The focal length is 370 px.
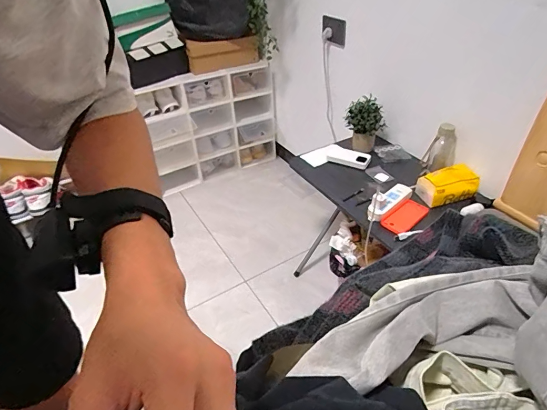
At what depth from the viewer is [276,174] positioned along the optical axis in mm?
2115

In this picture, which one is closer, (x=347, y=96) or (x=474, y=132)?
(x=474, y=132)

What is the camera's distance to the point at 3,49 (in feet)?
0.876

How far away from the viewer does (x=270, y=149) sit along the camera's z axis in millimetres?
2241

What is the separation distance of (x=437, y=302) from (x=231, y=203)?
65.37 inches

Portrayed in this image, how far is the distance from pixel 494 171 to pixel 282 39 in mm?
1198

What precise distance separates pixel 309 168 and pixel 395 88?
424mm

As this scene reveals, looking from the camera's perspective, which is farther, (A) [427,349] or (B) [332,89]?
(B) [332,89]

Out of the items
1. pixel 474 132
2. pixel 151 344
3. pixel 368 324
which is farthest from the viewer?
pixel 474 132

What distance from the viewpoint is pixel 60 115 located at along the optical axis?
337mm

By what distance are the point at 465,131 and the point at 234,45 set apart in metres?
1.147

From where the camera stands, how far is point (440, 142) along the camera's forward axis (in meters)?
1.083

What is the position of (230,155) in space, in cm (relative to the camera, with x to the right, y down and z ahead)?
(-23.4, -27.6, 211.8)

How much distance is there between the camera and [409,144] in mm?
1409

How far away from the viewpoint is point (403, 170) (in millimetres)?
1179

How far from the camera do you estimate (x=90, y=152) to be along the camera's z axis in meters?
0.370

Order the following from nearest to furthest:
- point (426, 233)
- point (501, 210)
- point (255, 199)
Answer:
1. point (426, 233)
2. point (501, 210)
3. point (255, 199)

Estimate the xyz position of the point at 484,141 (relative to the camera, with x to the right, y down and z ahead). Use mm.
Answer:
(659, -198, 1097)

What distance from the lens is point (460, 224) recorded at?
30.96 inches

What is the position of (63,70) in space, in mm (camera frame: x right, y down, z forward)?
(-162, -105, 307)

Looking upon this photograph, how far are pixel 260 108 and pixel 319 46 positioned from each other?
582 millimetres

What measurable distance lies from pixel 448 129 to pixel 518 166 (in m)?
0.271

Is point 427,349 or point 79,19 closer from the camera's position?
point 79,19
